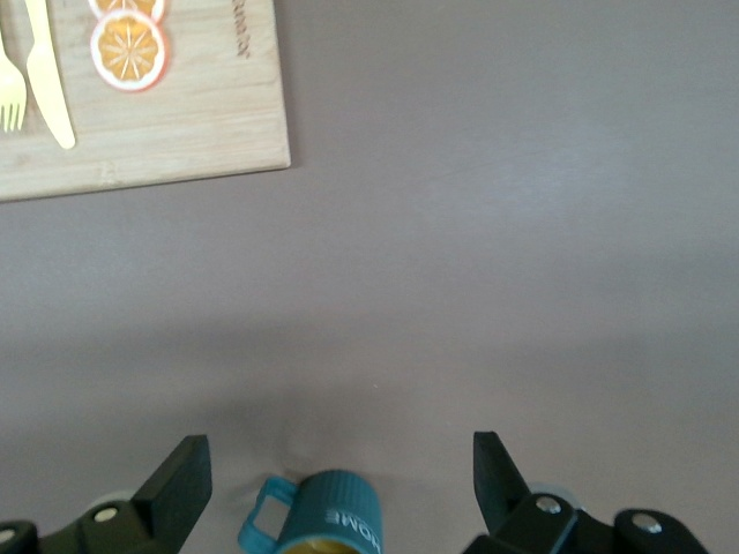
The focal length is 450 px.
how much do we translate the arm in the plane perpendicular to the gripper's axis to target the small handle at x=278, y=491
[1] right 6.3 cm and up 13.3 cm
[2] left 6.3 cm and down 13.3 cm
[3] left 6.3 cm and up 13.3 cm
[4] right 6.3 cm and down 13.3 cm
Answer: 2
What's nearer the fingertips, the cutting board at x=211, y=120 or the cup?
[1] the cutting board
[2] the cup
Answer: 2
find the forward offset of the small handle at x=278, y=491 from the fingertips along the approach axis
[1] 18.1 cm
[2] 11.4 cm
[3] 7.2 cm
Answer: 1
